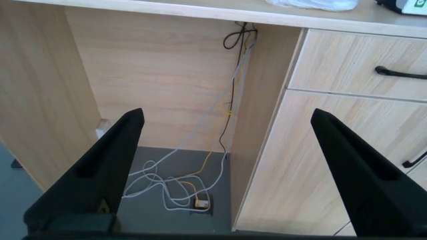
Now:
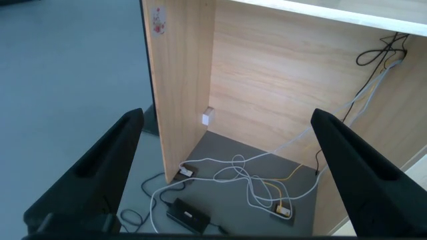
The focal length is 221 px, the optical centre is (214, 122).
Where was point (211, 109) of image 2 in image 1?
[105, 121]
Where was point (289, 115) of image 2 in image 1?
[185, 109]
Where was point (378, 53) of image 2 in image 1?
[238, 35]
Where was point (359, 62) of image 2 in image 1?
[227, 45]
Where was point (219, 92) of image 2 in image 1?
[107, 101]
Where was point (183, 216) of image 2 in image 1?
out of view
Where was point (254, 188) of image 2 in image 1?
[169, 191]
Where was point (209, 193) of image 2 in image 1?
[122, 211]
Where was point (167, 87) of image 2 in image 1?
[12, 113]
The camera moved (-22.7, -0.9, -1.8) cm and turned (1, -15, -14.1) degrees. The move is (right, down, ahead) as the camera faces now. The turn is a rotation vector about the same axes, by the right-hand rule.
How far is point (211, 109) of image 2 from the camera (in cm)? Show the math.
In image 1: (105, 121)
Lens distortion: small
Without the rotation = (105, 121) rotated by (-1, 15, 14.1) degrees = (172, 107)
Disparity in x = 172 - 211 = -39 px
Pixels from centre = 172 - 214 = -42 px
Depth = (focal length · move right - pixels from centre · move ahead) / disparity = (221 · (-22.7) - (-42) · (-1.8)) / (-39) = (-5016.7 - 75.6) / (-39) = -5092.3 / (-39) = 130.6 cm
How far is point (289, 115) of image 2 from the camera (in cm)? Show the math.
In image 1: (185, 109)
Lens distortion: small
Without the rotation = (185, 109) rotated by (-1, 15, 14.1) degrees = (246, 113)
Disparity in x = 246 - 289 = -43 px
Pixels from centre = 246 - 214 = 32 px
Depth = (focal length · move right - pixels from centre · move ahead) / disparity = (221 · (-22.7) - 32 · (-1.8)) / (-43) = (-5016.7 - (-57.6)) / (-43) = -4959.1 / (-43) = 115.3 cm
